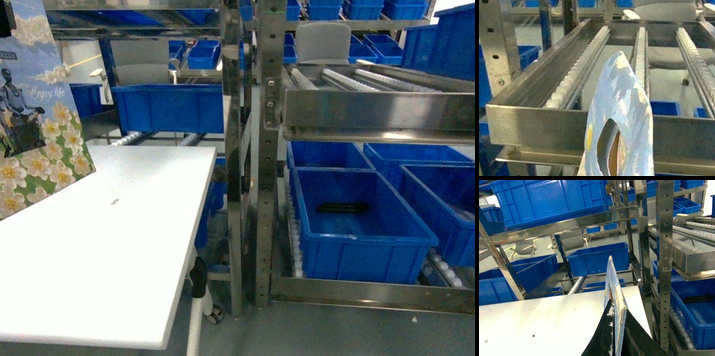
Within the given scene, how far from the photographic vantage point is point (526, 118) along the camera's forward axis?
0.527 meters

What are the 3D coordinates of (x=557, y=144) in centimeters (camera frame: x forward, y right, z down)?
(54.6, -6.4, 9.5)

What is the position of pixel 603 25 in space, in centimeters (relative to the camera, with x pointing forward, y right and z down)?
(133.4, 2.6, -23.4)

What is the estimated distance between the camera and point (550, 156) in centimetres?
55.6

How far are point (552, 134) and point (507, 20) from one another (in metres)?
0.224

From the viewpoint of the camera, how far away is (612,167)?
12.0 centimetres

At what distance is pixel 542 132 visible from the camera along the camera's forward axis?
1.759 feet

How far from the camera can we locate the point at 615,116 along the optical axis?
0.113 meters

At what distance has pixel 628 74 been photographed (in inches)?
4.50

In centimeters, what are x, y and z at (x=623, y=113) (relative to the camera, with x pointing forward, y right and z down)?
(10.3, 0.8, 0.8)

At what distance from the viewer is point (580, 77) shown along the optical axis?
807 millimetres

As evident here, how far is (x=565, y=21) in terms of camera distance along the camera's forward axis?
3.910 ft

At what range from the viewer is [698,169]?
1.731 feet
